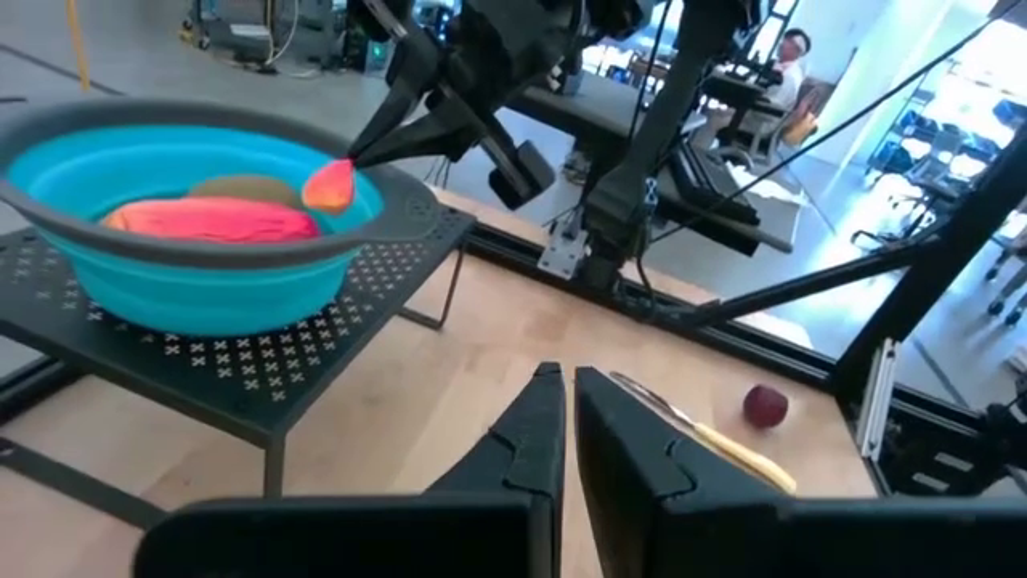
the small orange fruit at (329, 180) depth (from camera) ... 32.5 centimetres
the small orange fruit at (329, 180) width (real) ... 2.9 centimetres
